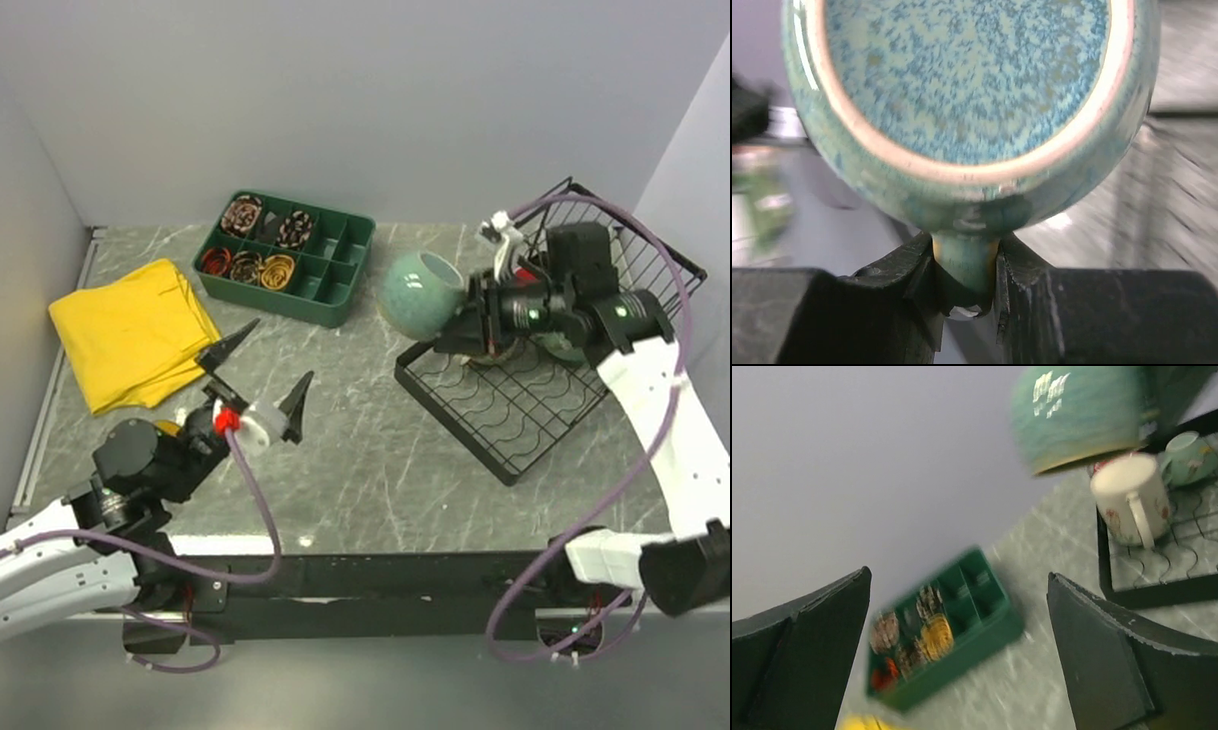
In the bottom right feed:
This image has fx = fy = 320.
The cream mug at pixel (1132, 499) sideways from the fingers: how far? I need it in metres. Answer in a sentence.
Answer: The off-center distance of the cream mug at pixel (1132, 499) from the gripper centerline is 0.240 metres to the right.
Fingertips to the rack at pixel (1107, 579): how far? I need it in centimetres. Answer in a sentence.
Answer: The separation between the fingertips and the rack at pixel (1107, 579) measures 39.5 centimetres.
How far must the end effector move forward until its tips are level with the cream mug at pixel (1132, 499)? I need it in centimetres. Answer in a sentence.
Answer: Depth-wise, along the approach, the cream mug at pixel (1132, 499) lies in front of the fingers by 26.1 centimetres.
